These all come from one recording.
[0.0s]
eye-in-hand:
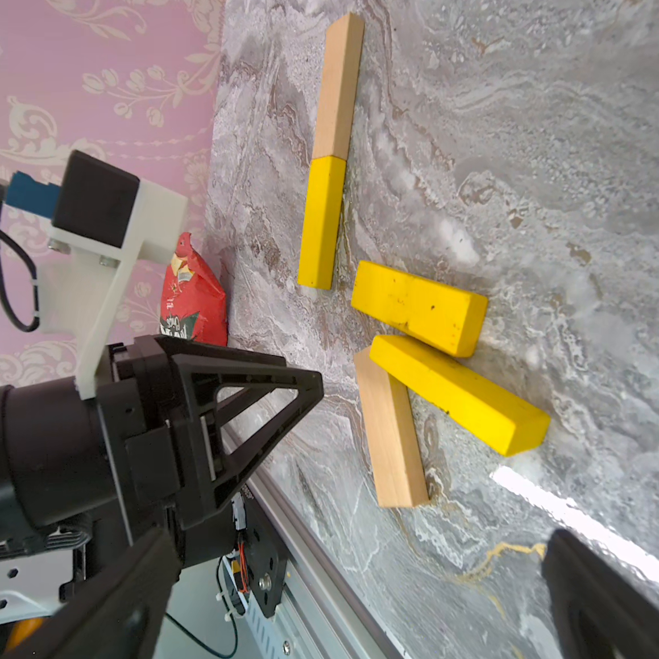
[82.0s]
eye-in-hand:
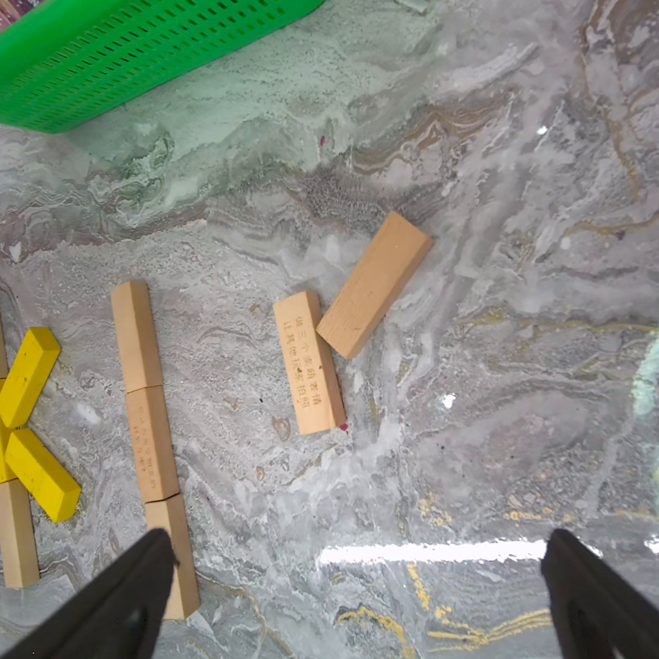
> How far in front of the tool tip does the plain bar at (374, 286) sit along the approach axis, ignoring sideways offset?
12.9 centimeters
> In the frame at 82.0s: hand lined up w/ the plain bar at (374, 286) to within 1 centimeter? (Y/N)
N
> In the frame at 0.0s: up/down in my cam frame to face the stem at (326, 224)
up
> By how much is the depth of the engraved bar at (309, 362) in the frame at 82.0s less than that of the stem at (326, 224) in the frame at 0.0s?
6.7 centimeters
